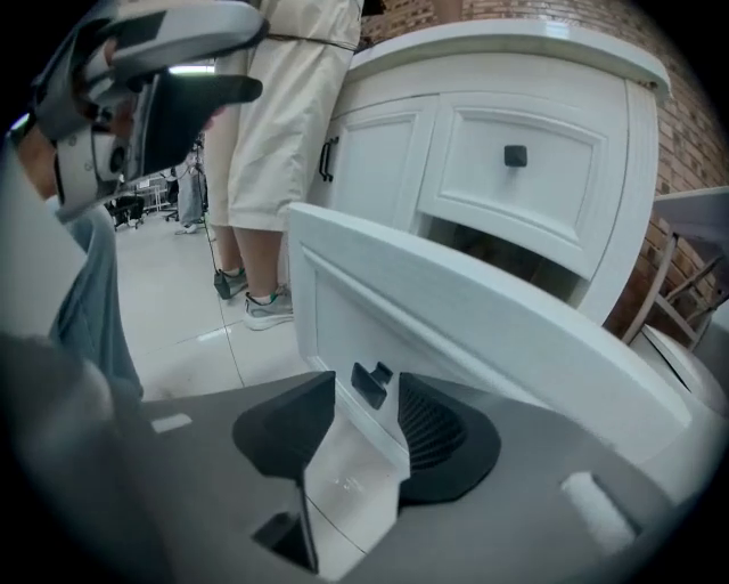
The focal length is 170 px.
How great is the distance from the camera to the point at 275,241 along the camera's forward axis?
0.420 metres

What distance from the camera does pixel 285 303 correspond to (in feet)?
1.756

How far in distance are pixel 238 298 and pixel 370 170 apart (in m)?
0.635

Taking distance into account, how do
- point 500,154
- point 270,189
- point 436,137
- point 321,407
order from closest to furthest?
point 321,407 → point 500,154 → point 436,137 → point 270,189

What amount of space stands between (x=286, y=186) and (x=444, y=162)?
29.4cm

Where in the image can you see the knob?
(370, 384)

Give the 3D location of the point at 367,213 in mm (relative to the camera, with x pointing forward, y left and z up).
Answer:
(370, -3, 173)

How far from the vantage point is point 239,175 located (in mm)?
270

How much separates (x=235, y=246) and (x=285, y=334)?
1.277ft

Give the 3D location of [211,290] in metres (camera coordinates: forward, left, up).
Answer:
(0.585, 0.657, 0.000)

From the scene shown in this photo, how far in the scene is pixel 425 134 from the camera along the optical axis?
22.3cm

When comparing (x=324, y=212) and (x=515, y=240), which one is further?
(x=515, y=240)

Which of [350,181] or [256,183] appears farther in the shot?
[350,181]

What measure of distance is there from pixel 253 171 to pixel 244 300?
0.478 meters

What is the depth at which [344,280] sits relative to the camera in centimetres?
11.9

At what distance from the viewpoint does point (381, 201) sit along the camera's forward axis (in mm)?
334

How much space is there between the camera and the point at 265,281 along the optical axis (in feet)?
1.549

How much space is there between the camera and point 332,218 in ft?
0.374
